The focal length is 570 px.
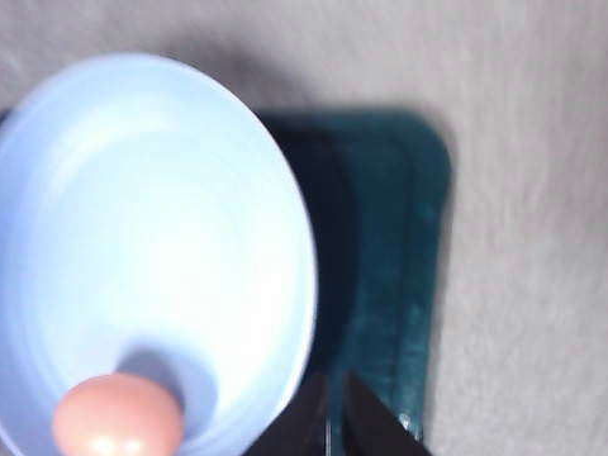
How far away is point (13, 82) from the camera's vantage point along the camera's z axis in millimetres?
342

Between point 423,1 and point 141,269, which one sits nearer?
point 423,1

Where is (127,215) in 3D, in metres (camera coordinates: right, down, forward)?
(-0.087, -0.006, 0.289)

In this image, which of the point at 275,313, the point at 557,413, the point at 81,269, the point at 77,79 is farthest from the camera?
the point at 81,269

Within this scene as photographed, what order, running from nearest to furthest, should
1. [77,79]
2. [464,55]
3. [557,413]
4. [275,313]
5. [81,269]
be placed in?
[557,413] < [464,55] < [275,313] < [77,79] < [81,269]

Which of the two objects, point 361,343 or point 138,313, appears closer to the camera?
point 361,343

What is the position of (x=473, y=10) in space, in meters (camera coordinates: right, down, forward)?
(0.067, -0.086, 0.230)

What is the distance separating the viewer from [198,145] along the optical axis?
26.8 cm

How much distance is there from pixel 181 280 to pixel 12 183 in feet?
0.341

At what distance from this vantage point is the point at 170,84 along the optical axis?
25.8 centimetres

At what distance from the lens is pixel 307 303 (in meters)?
0.224

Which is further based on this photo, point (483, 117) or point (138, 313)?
point (138, 313)

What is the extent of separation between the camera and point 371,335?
9.31 inches

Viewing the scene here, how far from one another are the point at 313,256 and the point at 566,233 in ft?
0.313

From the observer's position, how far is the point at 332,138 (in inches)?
9.83

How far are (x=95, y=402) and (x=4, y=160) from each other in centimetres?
13.5

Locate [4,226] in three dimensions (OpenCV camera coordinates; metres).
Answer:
(-0.154, -0.001, 0.305)

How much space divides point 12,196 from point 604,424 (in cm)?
29.0

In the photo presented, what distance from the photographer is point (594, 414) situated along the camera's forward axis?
0.203 metres

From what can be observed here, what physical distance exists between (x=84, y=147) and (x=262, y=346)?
0.443ft

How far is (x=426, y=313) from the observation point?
0.226 meters

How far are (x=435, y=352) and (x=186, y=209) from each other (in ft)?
0.432

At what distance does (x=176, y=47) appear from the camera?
29.1cm
